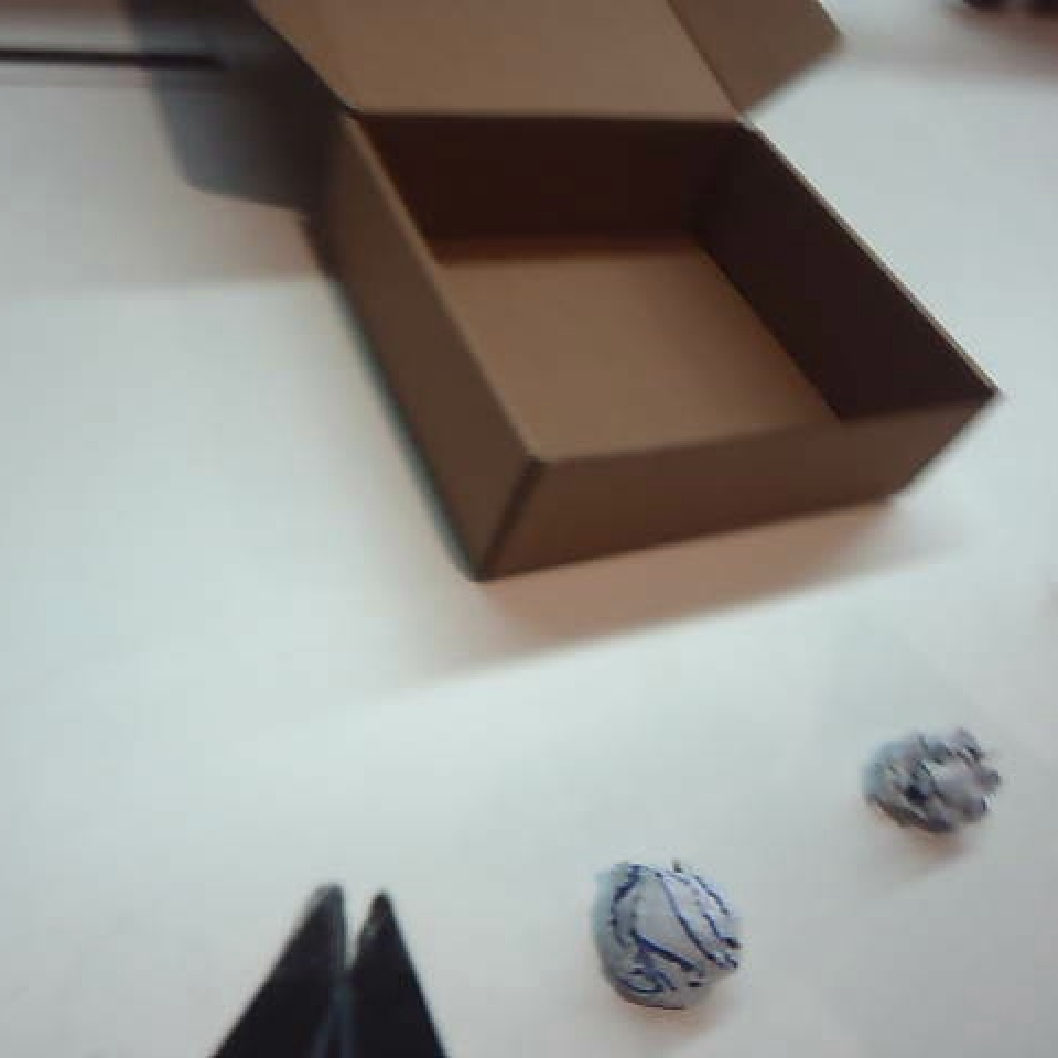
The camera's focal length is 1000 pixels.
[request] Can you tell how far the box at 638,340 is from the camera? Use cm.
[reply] approximately 44.9 centimeters
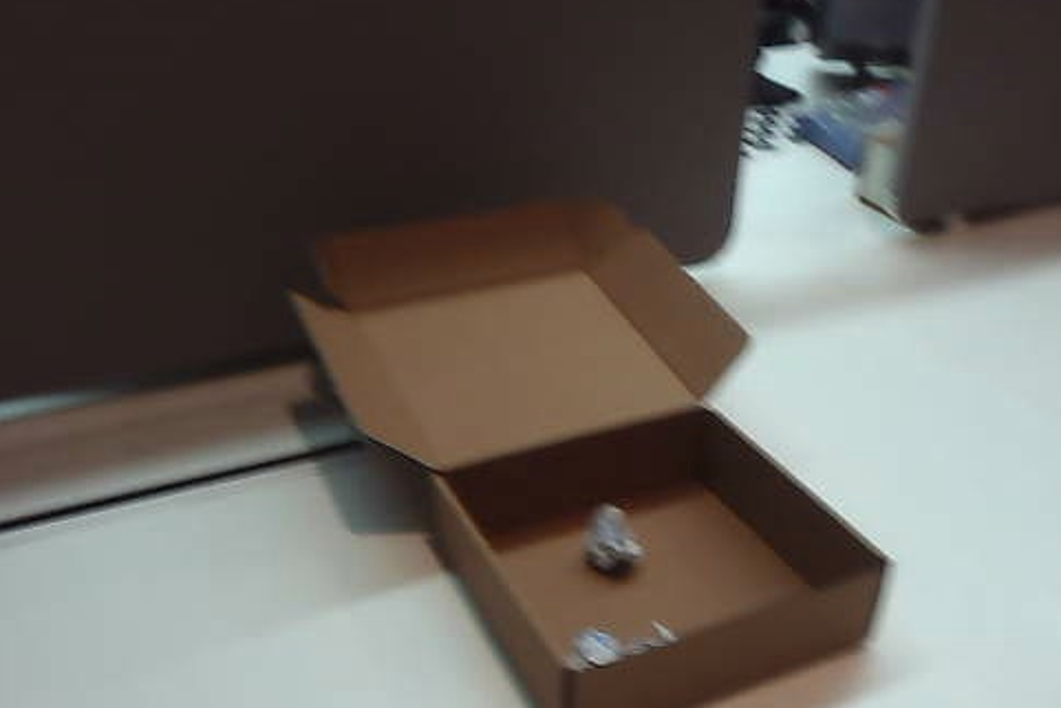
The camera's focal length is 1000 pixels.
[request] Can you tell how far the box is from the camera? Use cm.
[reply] approximately 73.3 centimeters
